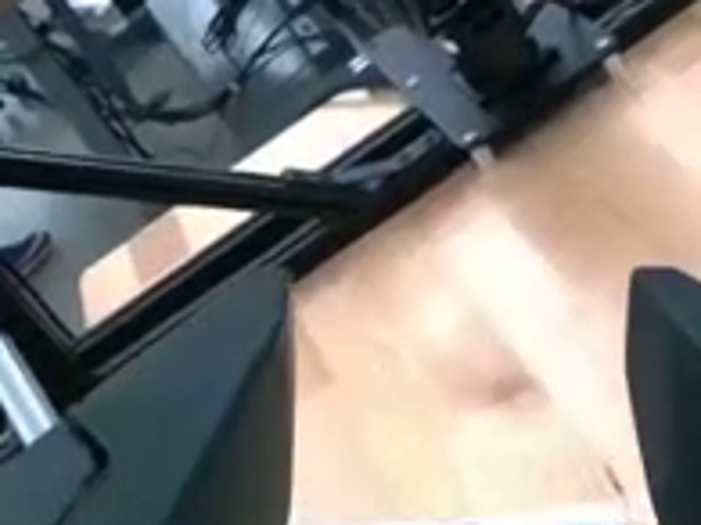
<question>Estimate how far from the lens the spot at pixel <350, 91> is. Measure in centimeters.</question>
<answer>91.7 centimeters</answer>
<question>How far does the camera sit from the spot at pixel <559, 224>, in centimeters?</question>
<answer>68.2 centimeters</answer>
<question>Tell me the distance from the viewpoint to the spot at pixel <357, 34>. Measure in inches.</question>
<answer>94.0 inches</answer>
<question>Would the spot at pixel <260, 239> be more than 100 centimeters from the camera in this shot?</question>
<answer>No</answer>
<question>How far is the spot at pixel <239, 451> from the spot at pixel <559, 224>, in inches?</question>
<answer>24.3 inches</answer>
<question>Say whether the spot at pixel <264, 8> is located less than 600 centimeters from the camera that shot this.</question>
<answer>Yes</answer>
